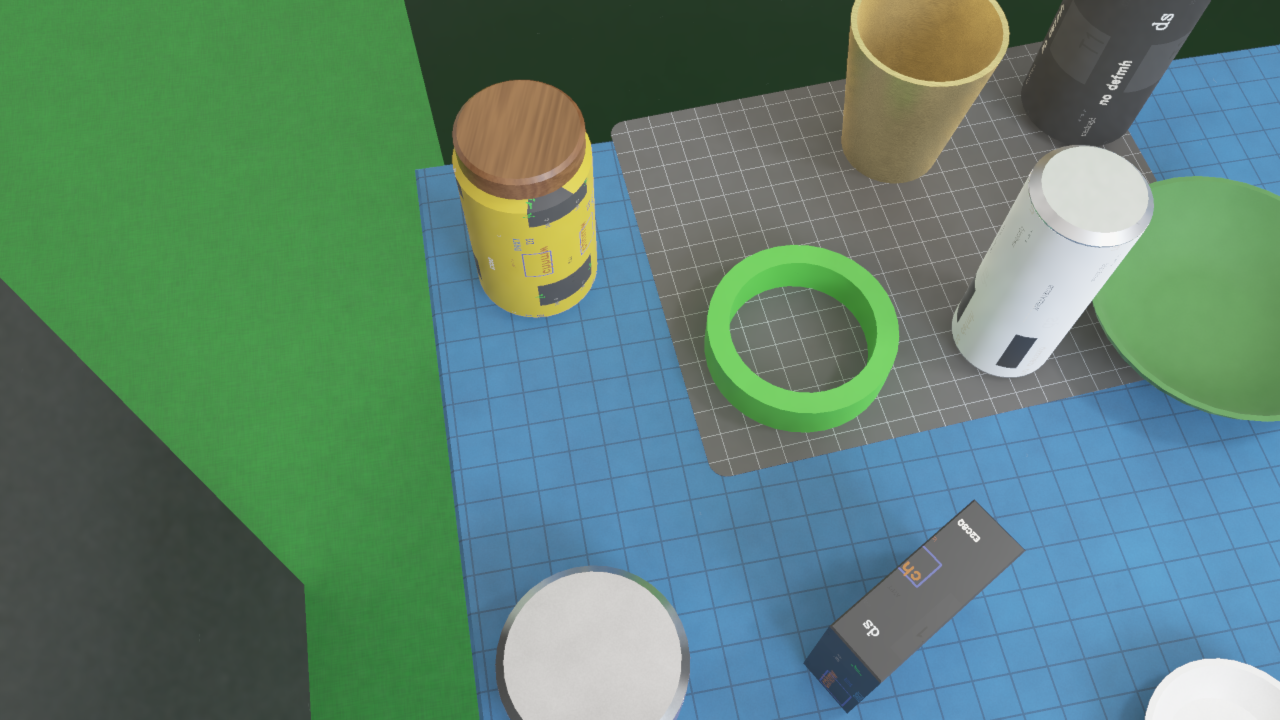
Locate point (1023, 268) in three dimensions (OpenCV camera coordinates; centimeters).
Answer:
(17.3, -4.1, 49.1)

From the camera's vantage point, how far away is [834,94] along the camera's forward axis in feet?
2.16

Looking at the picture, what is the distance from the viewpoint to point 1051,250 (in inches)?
18.48

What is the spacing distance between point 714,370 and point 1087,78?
260mm

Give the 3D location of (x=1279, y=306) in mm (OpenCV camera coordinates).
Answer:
(344, -29, 586)

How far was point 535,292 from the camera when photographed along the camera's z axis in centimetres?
55.7

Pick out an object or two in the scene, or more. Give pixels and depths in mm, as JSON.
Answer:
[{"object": "box", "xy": [911, 605], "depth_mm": 443}, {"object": "can", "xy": [1051, 258], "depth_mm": 473}]

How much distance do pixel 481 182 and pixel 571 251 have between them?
6.9 centimetres

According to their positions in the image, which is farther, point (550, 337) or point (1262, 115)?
point (1262, 115)

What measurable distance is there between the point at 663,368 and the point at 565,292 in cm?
6.5

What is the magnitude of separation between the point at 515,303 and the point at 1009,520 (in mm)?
273

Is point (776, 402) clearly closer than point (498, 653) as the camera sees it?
No

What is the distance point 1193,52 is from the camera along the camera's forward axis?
120.0 cm

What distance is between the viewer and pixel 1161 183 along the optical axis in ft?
1.92

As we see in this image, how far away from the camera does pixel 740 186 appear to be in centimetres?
62.7

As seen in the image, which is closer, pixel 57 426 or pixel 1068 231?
pixel 1068 231

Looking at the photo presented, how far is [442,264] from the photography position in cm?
60.2

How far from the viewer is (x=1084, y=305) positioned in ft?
1.67
